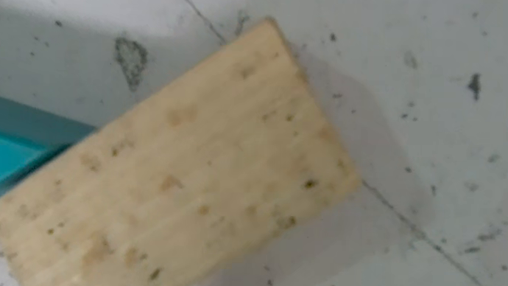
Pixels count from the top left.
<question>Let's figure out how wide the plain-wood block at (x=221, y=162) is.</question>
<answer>28 mm</answer>
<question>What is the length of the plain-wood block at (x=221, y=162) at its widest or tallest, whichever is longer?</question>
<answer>59 mm</answer>
